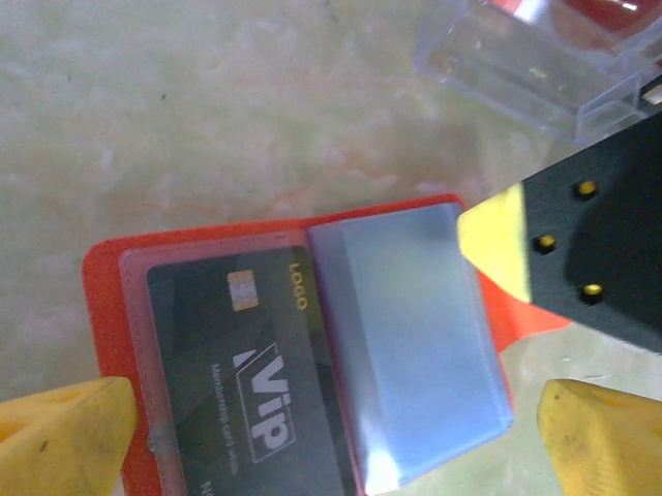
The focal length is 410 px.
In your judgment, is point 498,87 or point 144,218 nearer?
point 144,218

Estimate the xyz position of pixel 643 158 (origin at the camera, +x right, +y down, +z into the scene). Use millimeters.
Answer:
(74, -21, 95)

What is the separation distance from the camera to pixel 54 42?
13.0 cm

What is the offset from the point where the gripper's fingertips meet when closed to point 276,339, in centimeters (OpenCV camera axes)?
(-1.7, -0.2, 2.7)

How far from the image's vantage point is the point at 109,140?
0.435 feet

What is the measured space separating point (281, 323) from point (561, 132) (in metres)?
0.179

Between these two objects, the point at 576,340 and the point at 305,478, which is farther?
the point at 576,340

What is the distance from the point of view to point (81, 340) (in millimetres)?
123

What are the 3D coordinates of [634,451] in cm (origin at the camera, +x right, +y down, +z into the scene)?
(5.0, 3.4, 6.7)

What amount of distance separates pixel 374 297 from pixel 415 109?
88 mm

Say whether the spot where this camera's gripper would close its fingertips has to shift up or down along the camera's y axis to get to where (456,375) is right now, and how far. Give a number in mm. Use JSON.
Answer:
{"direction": "down", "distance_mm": 19}

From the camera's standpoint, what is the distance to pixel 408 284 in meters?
0.149

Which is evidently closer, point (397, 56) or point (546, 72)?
point (397, 56)

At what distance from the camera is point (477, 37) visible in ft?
0.641

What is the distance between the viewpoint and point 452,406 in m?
0.151

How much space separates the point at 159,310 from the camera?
104 millimetres

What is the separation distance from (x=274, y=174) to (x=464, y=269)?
8.3 cm

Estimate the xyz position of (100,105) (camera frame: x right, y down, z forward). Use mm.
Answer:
(-76, -47, 133)

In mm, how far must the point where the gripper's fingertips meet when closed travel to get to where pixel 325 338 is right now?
40

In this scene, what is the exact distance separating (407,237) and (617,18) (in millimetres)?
199

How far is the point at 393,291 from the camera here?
147mm

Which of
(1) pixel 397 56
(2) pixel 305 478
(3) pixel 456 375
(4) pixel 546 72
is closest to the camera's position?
(2) pixel 305 478

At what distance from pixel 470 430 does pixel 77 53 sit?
19.1 cm

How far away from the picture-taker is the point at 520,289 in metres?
0.120

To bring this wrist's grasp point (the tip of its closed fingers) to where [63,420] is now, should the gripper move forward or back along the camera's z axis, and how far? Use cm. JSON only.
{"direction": "back", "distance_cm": 2.5}

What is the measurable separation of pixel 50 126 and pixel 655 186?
17.0 centimetres

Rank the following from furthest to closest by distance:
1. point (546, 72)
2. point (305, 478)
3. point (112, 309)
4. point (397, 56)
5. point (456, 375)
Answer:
point (546, 72), point (397, 56), point (456, 375), point (305, 478), point (112, 309)
